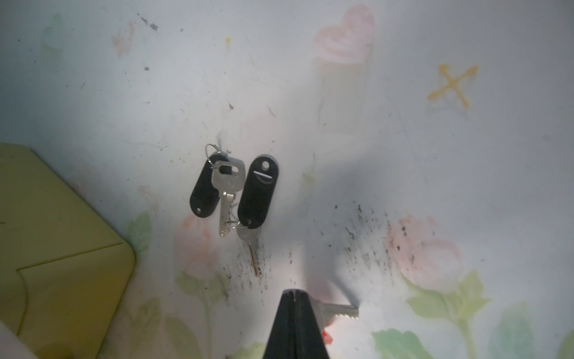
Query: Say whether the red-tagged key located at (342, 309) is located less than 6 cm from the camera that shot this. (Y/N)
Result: N
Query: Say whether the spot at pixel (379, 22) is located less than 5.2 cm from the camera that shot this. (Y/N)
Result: N
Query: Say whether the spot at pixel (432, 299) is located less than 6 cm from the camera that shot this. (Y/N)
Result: N
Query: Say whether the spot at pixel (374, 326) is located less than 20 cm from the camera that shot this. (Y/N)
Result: Y
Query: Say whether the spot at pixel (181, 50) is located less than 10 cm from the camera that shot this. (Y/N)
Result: N
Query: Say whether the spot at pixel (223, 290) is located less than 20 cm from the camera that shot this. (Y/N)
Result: Y
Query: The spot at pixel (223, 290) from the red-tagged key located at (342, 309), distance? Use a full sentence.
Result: The red-tagged key located at (342, 309) lies at a distance from the spot at pixel (223, 290) of about 8.9 cm.
